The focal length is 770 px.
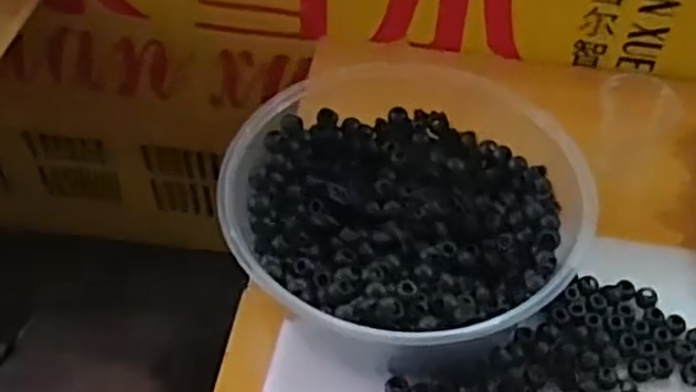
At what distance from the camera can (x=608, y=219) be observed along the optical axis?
27.40 inches

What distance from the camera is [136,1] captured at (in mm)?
820

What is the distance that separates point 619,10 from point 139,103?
68.4 cm

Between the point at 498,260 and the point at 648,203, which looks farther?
the point at 648,203

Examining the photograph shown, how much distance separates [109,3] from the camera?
83.5 cm

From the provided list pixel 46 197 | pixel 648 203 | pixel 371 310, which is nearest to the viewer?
pixel 371 310

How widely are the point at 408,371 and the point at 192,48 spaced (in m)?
0.48

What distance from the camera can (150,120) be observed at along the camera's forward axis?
1.14 metres

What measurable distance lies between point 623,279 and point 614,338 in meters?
0.05

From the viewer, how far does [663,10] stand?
2.357 feet

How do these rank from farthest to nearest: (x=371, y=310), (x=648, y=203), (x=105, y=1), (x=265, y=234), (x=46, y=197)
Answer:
(x=46, y=197) → (x=105, y=1) → (x=648, y=203) → (x=265, y=234) → (x=371, y=310)

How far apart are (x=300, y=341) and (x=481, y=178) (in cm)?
18.8

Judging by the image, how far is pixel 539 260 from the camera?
0.54 metres

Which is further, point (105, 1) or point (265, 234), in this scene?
point (105, 1)

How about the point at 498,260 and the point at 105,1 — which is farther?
the point at 105,1

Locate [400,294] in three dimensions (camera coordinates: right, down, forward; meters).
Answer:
(0.035, 0.063, 0.496)

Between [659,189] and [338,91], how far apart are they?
310mm

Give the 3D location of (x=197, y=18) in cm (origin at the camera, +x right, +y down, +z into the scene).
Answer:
(-15.5, -18.6, 82.8)

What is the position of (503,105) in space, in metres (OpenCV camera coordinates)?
(0.123, -0.071, 0.602)

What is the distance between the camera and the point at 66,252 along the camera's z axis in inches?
48.48

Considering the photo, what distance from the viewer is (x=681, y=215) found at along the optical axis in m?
0.65

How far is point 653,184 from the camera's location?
0.69 m

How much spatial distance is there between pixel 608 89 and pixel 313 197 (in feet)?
0.92
